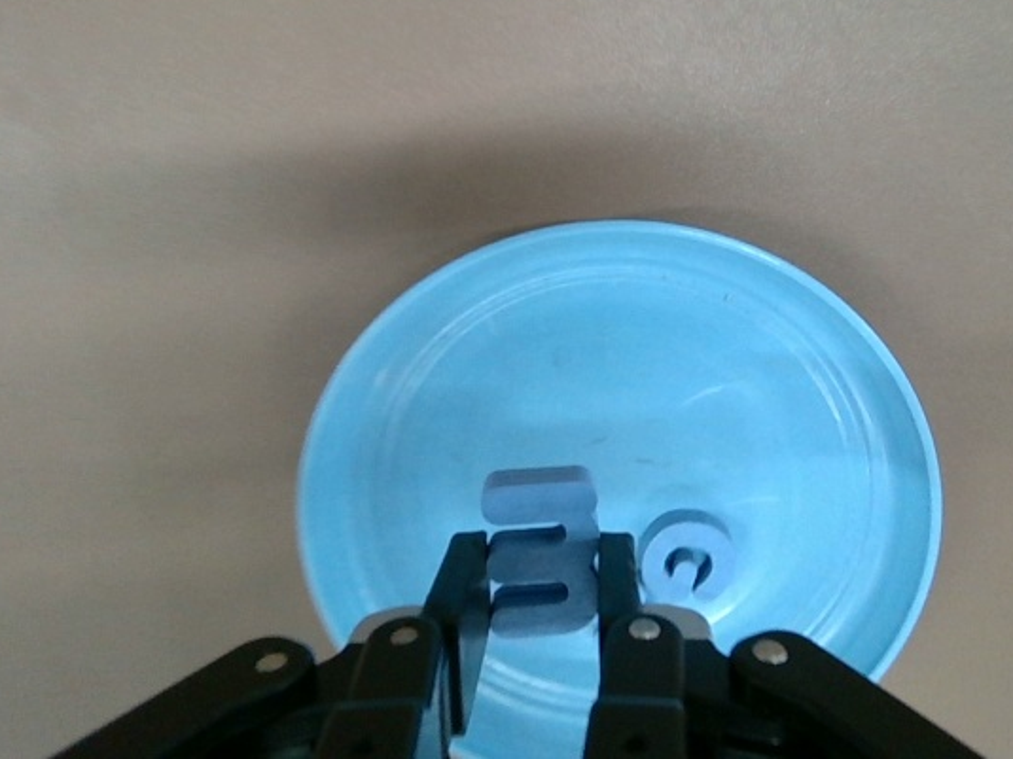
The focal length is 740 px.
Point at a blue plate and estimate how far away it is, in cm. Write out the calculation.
Pixel: (657, 356)
Endpoints: (313, 420), (936, 460)
Apparent span = sqrt((936 - 313)^2 + (460 - 420)^2) = 624 px
True span: about 18.5 cm
Depth = focal length * true span / apparent span = 740 * 18.5 / 624 = 21.9 cm
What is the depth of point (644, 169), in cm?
22.2
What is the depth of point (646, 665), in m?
0.107
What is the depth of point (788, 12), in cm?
21.1
